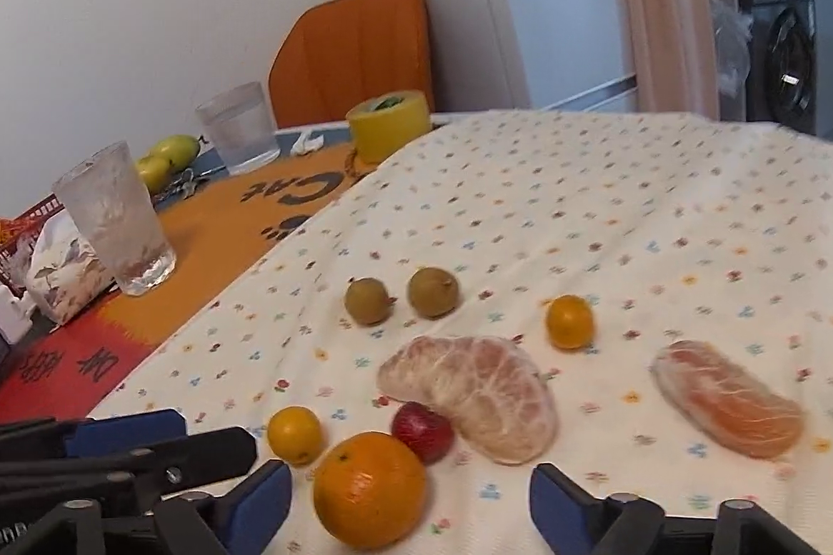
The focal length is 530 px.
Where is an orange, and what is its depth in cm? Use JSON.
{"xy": [367, 482], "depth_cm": 18.0}
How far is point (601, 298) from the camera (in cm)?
26.1
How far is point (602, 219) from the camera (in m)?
0.315
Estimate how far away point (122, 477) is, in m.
0.131
